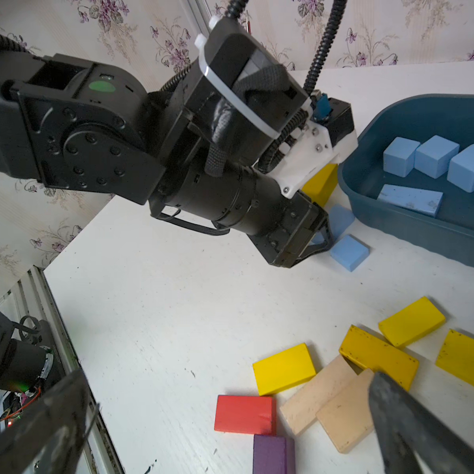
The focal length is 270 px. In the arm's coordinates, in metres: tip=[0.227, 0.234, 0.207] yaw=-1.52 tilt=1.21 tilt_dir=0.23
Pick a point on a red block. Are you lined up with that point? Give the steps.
Red block: at (242, 413)
Going straight down, the gripper lands at: (328, 443)
Gap right in the image: about -0.075 m
Gap up in the image: about 0.023 m
Image right, in the arm's axes = (cos(yaw), sin(yaw)) = (cos(-1.52), sin(-1.52)) = (0.051, -0.999)
Image up, in the arm's axes = (-sin(yaw), cos(yaw)) = (0.999, 0.051)
Move = gap right * image right + gap up * image up = -0.075 * (0.051, -0.999) + 0.023 * (0.999, 0.051) = (0.019, 0.076) m
New position = tip + move = (0.227, 0.234) + (0.019, 0.076) = (0.246, 0.310) m
Length of the move = sqrt(0.019^2 + 0.076^2) = 0.078 m
Lined up (within 0.02 m)? 0.078 >= 0.02, so no
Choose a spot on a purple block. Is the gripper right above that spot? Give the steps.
Purple block: at (273, 456)
Going straight down, the gripper lands at: (328, 443)
Gap right in the image: about -0.043 m
Gap up in the image: about -0.010 m
Image right, in the arm's axes = (cos(yaw), sin(yaw)) = (cos(-1.52), sin(-1.52)) = (0.051, -0.999)
Image up, in the arm's axes = (-sin(yaw), cos(yaw)) = (0.999, 0.051)
Move = gap right * image right + gap up * image up = -0.043 * (0.051, -0.999) + (-0.010) * (0.999, 0.051) = (-0.012, 0.042) m
New position = tip + move = (0.227, 0.234) + (-0.012, 0.042) = (0.215, 0.276) m
Length of the move = sqrt((-0.012)^2 + 0.042^2) = 0.044 m
Lined up (within 0.02 m)? 0.044 >= 0.02, so no
